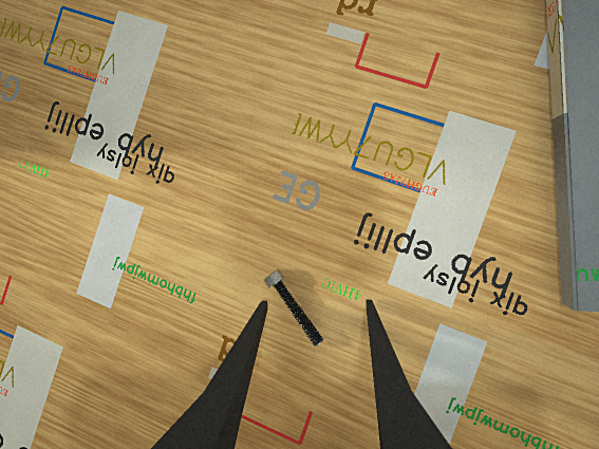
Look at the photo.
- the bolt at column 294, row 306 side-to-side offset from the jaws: left by 0.9 cm
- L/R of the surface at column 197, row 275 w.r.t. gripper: left
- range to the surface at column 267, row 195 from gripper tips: 4.8 cm
